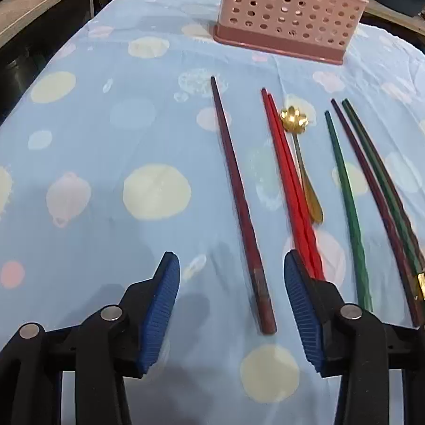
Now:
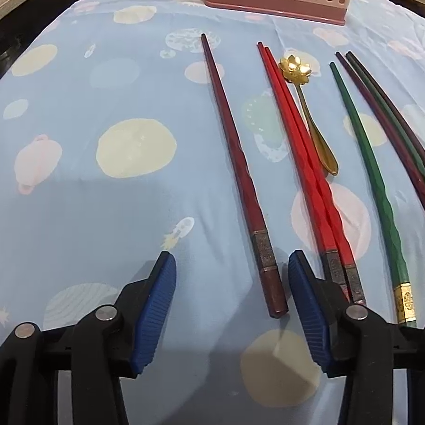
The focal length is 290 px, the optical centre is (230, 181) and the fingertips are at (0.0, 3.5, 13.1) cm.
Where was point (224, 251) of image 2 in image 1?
[230, 285]
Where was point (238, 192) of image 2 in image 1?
[241, 236]
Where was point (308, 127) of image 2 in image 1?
[301, 177]
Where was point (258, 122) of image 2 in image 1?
[260, 173]
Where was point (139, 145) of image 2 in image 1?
[159, 191]
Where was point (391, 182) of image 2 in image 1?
[367, 228]
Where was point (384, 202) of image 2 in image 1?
[358, 246]
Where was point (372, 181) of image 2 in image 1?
[351, 227]
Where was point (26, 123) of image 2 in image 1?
[51, 156]
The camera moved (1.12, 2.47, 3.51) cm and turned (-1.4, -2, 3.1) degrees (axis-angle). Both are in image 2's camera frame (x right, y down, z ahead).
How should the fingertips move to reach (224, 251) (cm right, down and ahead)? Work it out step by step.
Match in image 1: (230, 285)
Lens distortion: too large to triangulate
Depth: about 13.0 cm
Right of the camera = (x - centre x) * depth / focal length = (224 - 230) * 13.0 / 290 = -0.3 cm
Down from the camera = (y - centre y) * depth / focal length = (251 - 181) * 13.0 / 290 = 3.1 cm
Offset = (right, down, depth) - fingertips = (-0.3, 3.1, 13.0) - (0.0, 3.5, 13.1) = (-0.3, -0.4, -0.1) cm
Between the fingers? yes
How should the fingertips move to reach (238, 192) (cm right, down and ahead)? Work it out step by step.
Match in image 1: (241, 236)
Lens distortion: small
Corrected for the turn = (241, 236) rotated by (1.4, 2, -3.1) degrees = (254, 228)
Disparity in y = 228 - 192 = 36 px
Pixels from centre = 228 - 181 = 47 px
Depth = (focal length * move down - pixels from centre * move ahead) / disparity = (290 * 2.47 - 47 * 3.51) / 36 = (716.3 - 164.97) / 36 = 551.33 / 36 = 15.3 cm
Right of the camera = (x - centre x) * depth / focal length = (238 - 230) * 15.3 / 290 = 0.4 cm
Down from the camera = (y - centre y) * depth / focal length = (192 - 181) * 15.3 / 290 = 0.6 cm
Offset = (right, down, depth) - fingertips = (0.4, 0.6, 15.3) - (0.0, 3.5, 13.1) = (0.4, -2.9, 2.2) cm
Between the fingers? no
